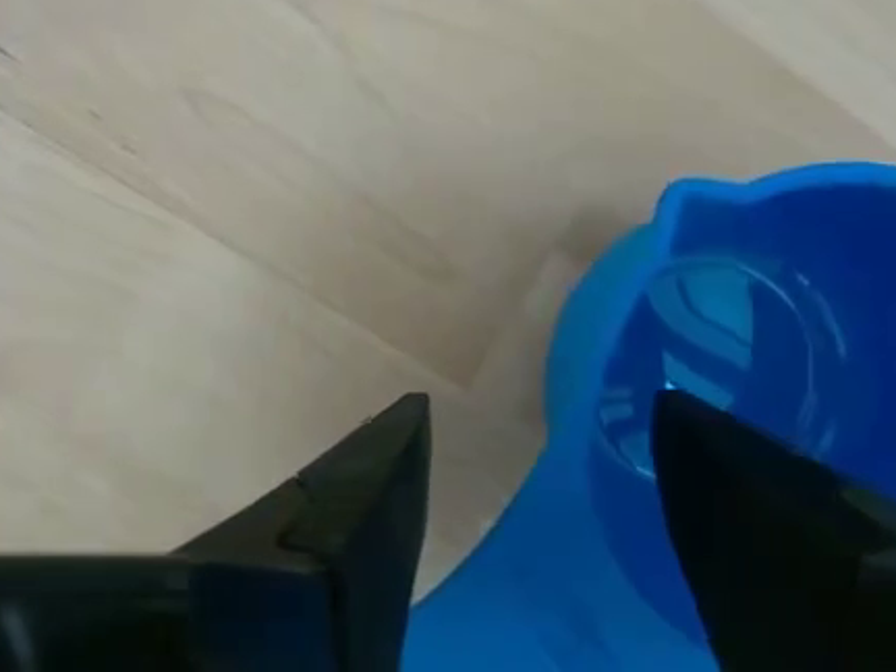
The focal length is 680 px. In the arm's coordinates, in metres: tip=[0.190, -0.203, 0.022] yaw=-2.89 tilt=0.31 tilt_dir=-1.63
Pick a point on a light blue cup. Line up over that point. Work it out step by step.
Light blue cup: pixel (824, 295)
Where the gripper would land: (507, 384)
Gap right in the picture ≈ 0.054 m
Gap up in the picture ≈ 0.019 m
Picture right, in the arm's axes = (cos(yaw), sin(yaw)) = (cos(-2.89), sin(-2.89)) = (-0.969, -0.249)
Picture up, in the arm's axes = (-sin(yaw), cos(yaw)) = (0.249, -0.969)
Move = gap right × picture right + gap up × picture up = 0.054 × (-0.969, -0.249) + 0.019 × (0.249, -0.969) = (-0.048, -0.032) m
Goal = tip + move = (0.190, -0.203) + (-0.048, -0.032) = (0.142, -0.235) m
Length of the move = √((-0.048)² + (-0.032)²) = 0.058 m
Lined up to begin with (within 0.02 m)? 0.058 ≥ 0.02, so no
